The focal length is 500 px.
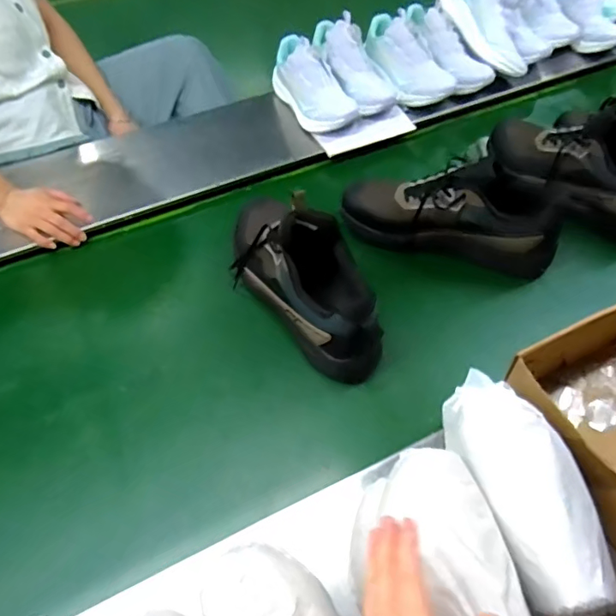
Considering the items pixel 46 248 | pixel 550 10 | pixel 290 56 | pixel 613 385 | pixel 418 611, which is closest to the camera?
pixel 418 611

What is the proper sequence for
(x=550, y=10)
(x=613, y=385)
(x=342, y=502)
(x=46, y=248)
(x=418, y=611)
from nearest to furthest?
1. (x=418, y=611)
2. (x=342, y=502)
3. (x=613, y=385)
4. (x=46, y=248)
5. (x=550, y=10)

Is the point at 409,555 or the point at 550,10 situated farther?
the point at 550,10

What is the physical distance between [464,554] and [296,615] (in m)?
0.143

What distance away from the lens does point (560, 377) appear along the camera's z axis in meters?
0.651

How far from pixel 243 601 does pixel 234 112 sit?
86.5 centimetres

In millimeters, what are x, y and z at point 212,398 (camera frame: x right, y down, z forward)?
(-128, 121, 668)

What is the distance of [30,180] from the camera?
0.966 metres

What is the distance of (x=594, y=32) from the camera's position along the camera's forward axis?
1075 mm

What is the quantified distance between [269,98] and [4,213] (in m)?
0.535

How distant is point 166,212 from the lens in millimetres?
898

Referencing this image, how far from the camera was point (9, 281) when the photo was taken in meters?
0.826

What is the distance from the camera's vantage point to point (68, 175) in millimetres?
963

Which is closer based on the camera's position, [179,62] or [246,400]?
[246,400]

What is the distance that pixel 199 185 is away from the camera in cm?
93.0

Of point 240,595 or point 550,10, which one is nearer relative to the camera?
point 240,595

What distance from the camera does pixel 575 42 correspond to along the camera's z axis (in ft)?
3.552

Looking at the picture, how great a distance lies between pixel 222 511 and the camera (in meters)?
0.604

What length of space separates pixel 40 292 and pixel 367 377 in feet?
1.827

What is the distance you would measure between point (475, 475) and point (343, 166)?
658mm

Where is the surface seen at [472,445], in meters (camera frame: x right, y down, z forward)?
(0.158, 0.132, 0.481)

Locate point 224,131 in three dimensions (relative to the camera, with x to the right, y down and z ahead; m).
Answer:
(-0.162, -0.343, 0.975)

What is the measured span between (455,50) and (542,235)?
0.495 meters
